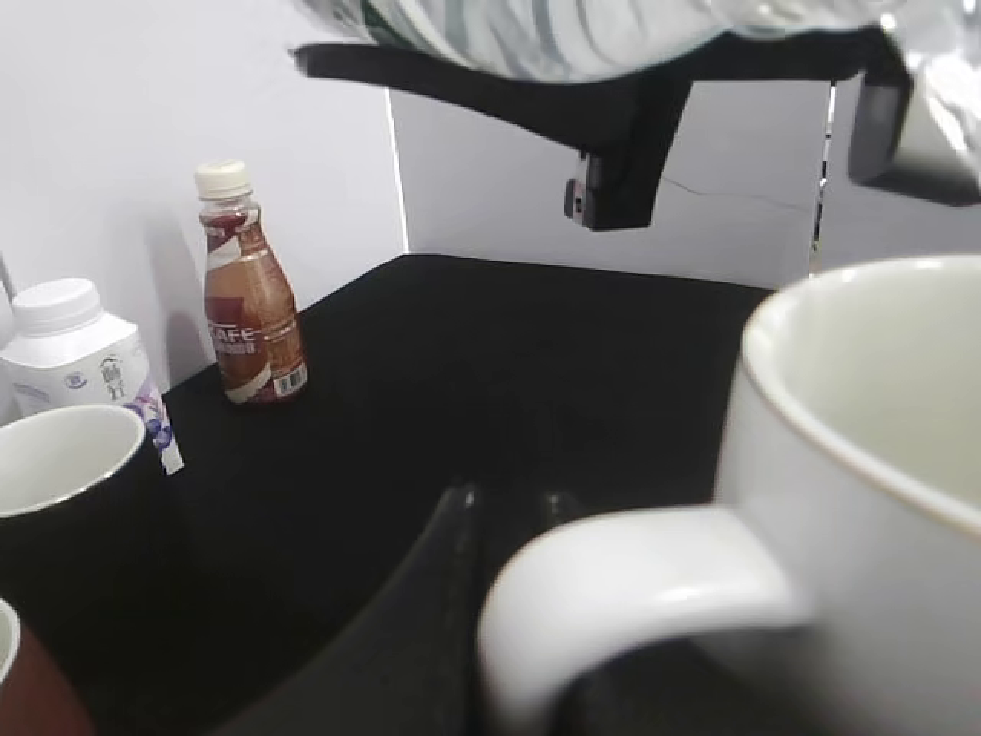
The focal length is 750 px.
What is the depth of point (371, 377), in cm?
55.0
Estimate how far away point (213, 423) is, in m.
0.504
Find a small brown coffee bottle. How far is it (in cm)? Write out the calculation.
Pixel: (249, 293)
Edge pixels: (227, 163), (266, 402)
Size in pixels = √((266 − 227)² + (402 − 163)²) = 242 px
True size ≈ 15.9 cm
Distance = focal length × true size ÷ size in pixels = 750 × 15.9 ÷ 242 = 49.3 cm
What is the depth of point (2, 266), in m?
0.441
